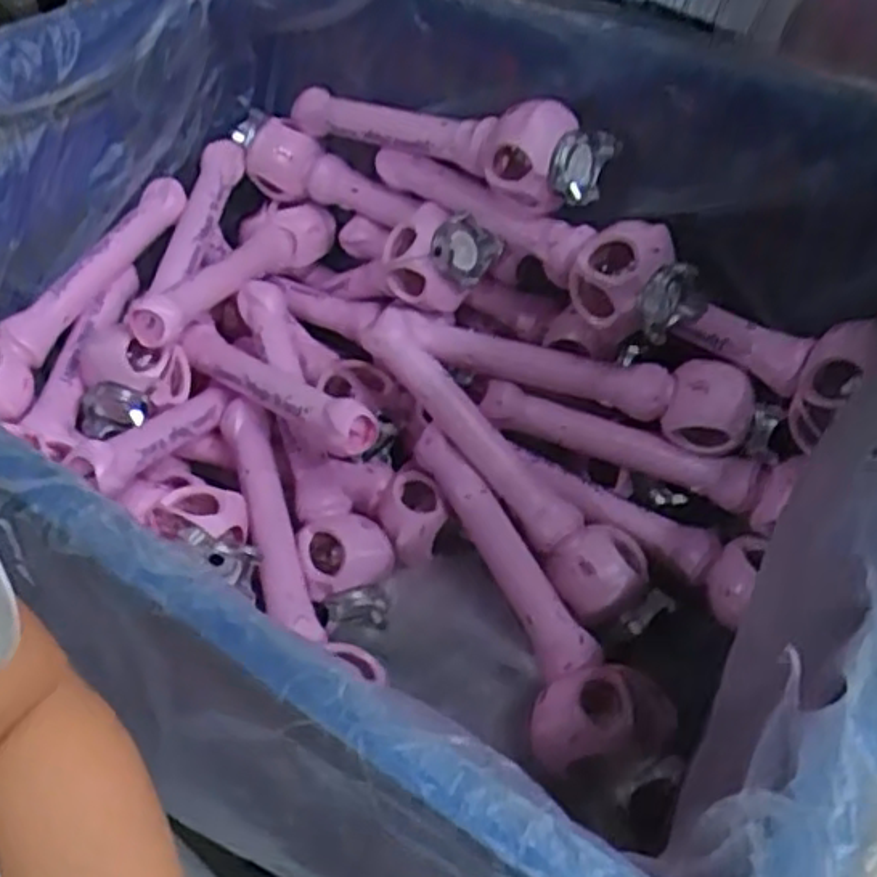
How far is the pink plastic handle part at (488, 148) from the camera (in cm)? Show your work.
Edges: (305, 89), (599, 190)
Real size ≈ 30.1 cm
Size in pixels = √((599 − 305)² + (190 − 89)²) = 311 px
Focal length ≈ 920 px
Depth = focal length × real size / size in pixels = 920 × 30.1 / 311 = 89.0 cm
